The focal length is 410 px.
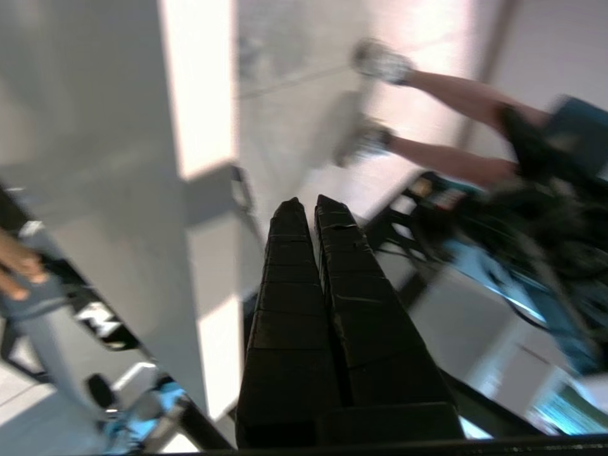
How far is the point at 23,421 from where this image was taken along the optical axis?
990 millimetres

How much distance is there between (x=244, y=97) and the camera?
115.1 centimetres

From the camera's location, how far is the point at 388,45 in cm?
155.3

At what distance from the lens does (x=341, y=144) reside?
5.334ft

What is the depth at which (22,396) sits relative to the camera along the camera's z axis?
960mm

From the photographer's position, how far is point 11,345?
2.173ft

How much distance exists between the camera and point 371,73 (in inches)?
59.77

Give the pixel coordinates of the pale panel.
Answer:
[141, 159]
